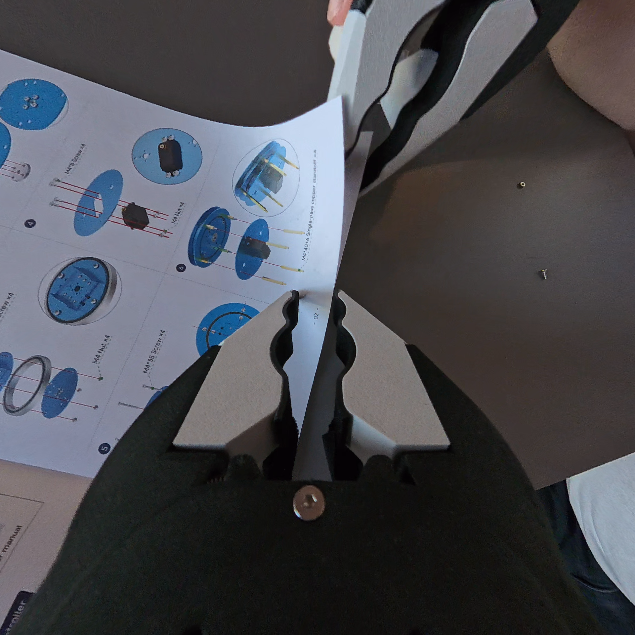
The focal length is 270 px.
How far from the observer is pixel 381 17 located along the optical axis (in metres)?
0.101

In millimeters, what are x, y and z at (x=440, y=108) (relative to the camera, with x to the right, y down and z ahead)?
(60, -101, 129)

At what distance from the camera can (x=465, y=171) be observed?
0.658ft

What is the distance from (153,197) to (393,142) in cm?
14.1

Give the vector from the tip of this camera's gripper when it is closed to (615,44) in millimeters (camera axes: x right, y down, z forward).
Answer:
(228, -194, 51)

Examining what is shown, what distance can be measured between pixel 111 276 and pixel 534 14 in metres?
0.231

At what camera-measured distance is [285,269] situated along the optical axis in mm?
162

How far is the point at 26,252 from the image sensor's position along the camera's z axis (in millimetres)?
141

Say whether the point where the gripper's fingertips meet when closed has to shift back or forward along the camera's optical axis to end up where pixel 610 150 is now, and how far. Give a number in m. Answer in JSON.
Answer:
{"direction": "forward", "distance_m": 0.077}

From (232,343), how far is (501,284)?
0.611 feet

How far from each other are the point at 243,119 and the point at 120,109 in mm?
75

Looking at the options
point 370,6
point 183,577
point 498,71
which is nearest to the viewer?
point 183,577

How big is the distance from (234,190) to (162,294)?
77 mm

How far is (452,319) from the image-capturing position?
17.5cm

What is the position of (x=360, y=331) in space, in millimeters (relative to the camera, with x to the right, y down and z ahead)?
(16, 5, 101)

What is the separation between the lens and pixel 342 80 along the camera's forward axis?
0.117 meters

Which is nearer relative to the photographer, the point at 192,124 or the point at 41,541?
the point at 41,541

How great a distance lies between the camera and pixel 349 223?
16.7 centimetres

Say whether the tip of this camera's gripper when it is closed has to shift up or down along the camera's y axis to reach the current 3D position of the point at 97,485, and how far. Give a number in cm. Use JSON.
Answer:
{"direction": "down", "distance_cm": 5.0}

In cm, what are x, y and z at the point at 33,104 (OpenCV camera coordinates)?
(-16.7, -12.6, 15.7)

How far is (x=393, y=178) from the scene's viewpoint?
0.621 ft

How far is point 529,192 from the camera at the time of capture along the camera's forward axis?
207 mm

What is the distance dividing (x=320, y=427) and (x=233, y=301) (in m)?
0.087

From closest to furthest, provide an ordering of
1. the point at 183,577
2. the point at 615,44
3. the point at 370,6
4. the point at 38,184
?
the point at 183,577
the point at 370,6
the point at 38,184
the point at 615,44

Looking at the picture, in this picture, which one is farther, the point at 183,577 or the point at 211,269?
the point at 211,269

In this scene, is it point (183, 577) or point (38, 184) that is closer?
point (183, 577)

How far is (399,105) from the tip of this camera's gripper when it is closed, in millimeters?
117
